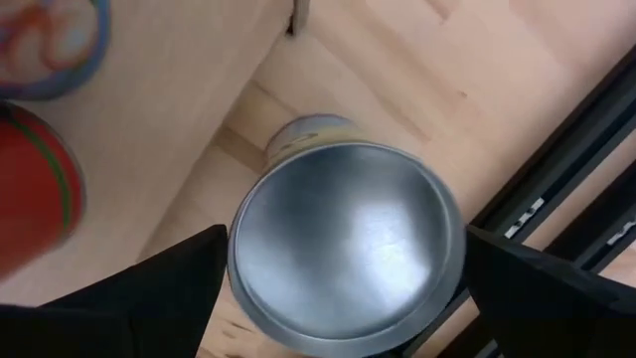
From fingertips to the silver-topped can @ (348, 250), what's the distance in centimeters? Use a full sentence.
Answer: From the fingertips, the distance to the silver-topped can @ (348, 250) comes to 1.2 centimetres.
